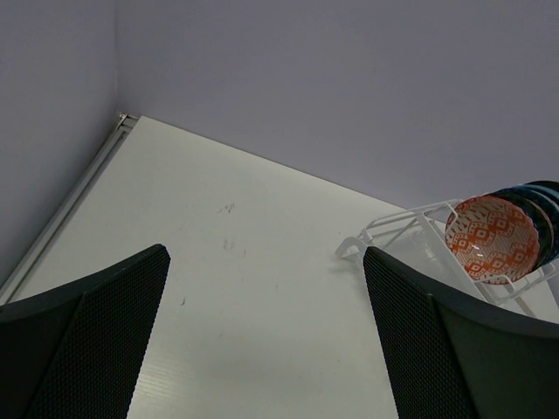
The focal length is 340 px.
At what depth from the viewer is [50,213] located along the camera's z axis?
0.58 metres

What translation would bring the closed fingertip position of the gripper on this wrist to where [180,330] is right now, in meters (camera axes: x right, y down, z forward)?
(-0.144, 0.165, 0.373)

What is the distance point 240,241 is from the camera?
2.136 feet

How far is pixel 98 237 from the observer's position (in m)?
0.57

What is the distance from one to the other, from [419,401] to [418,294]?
0.03 metres

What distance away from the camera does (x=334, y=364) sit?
1.871ft

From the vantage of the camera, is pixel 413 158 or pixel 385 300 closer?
pixel 385 300

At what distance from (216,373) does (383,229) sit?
49.1cm

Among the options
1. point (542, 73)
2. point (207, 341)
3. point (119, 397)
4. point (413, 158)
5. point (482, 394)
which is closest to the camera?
point (482, 394)

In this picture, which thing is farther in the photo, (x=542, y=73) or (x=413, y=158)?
(x=413, y=158)

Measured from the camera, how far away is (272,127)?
0.74m

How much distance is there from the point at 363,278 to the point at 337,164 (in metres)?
0.27

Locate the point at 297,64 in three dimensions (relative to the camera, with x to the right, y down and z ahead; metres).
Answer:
(0.035, -0.272, 0.628)

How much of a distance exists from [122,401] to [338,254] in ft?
2.06

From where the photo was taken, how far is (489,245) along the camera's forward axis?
477 millimetres

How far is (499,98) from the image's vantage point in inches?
24.52

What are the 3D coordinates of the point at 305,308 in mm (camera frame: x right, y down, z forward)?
(49, 174, 613)

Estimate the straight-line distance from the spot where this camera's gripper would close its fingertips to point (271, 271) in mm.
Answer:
494

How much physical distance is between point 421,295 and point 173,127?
76.4 cm

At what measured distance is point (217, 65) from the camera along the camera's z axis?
0.65 metres

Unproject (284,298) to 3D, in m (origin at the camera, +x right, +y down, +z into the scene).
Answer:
(0.011, 0.154, 0.611)

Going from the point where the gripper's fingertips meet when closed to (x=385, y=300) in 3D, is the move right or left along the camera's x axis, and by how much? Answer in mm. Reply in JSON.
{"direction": "right", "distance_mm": 44}

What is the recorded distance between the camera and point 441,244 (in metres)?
0.49

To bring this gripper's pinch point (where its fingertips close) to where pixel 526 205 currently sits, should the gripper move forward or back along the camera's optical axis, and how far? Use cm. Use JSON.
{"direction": "forward", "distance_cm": 28.4}

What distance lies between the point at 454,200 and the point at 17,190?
856mm

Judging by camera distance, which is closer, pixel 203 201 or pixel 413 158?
pixel 203 201

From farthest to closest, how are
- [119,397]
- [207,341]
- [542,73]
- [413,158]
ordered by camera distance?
[413,158], [542,73], [207,341], [119,397]
